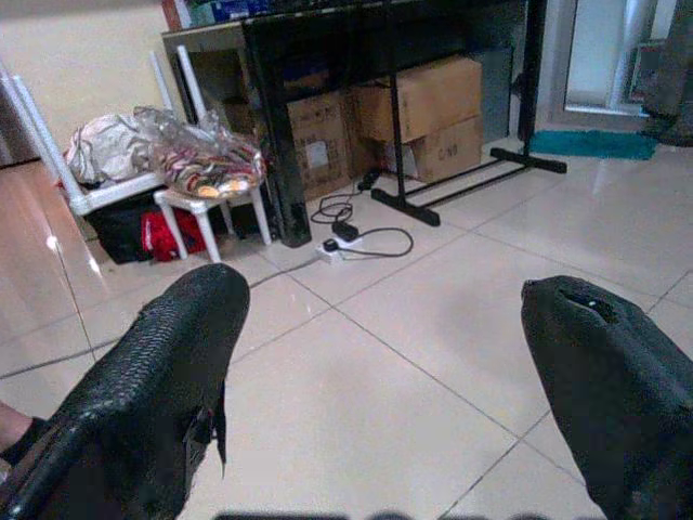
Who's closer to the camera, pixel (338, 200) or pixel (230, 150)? Pixel (230, 150)
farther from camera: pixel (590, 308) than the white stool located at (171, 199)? No
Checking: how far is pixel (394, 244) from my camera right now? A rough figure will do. About 141 centimetres
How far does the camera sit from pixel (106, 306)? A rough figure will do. About 131 centimetres
